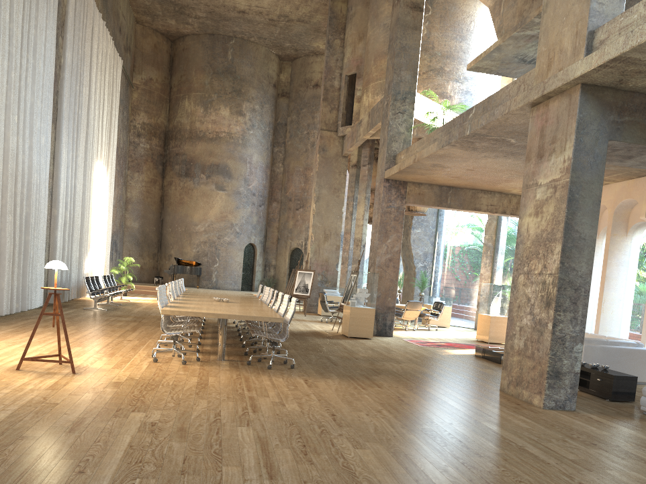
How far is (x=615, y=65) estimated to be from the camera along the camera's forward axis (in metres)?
6.51

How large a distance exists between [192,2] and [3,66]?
48.4 feet

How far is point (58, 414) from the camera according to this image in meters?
4.90

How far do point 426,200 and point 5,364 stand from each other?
10414mm

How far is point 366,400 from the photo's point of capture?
6550mm

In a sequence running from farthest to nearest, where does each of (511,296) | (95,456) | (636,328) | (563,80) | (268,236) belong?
1. (636,328)
2. (268,236)
3. (511,296)
4. (563,80)
5. (95,456)

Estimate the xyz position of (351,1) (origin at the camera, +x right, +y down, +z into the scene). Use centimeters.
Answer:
(99, -822, 2172)

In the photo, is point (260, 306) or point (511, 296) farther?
point (260, 306)

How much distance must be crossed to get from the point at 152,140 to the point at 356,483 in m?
26.0

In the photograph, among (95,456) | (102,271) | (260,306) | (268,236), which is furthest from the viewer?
(268,236)

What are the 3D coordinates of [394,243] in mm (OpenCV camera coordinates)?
(1761, 52, 14644)

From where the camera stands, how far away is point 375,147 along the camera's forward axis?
75.0 ft

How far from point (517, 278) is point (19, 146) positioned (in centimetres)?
982

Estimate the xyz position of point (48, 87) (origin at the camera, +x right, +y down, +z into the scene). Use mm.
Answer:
(-6199, -3451, 14018)

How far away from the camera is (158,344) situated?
8813mm

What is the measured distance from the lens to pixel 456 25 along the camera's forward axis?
59.2 feet

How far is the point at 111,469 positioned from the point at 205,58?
2596 centimetres

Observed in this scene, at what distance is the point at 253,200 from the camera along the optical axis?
28.1 metres

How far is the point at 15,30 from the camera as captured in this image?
37.9 feet

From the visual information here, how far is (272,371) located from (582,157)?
4.74 metres

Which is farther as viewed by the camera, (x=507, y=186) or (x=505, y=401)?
(x=507, y=186)

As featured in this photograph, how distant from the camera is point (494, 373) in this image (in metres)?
9.67

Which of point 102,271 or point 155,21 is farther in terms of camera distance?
point 155,21
